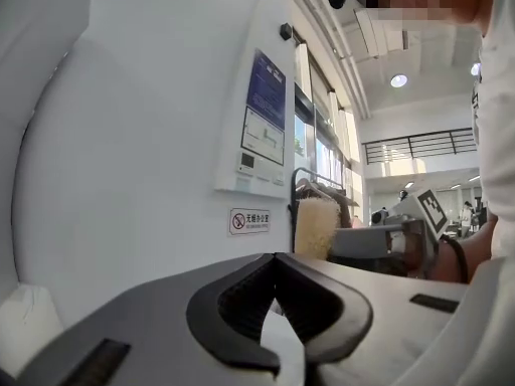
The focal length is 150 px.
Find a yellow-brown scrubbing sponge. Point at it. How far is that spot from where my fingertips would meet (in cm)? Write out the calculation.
Where the fingertips would meet: at (285, 245), depth ≈ 11.0 cm
Yellow-brown scrubbing sponge: at (318, 216), depth ≈ 14.5 cm
Ahead = object depth - fingertip depth = 14.5 - 11.0 = 3.5 cm
Right of the fingertips ≈ 3.5 cm
Down from the fingertips ≈ -1.2 cm
Straight-line distance = √(ahead² + right² + down²) = √(3.5² + 3.5² + (-1.2)²) = 5.1 cm
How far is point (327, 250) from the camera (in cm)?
13.8
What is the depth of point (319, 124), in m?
2.294
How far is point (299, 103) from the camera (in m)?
1.797
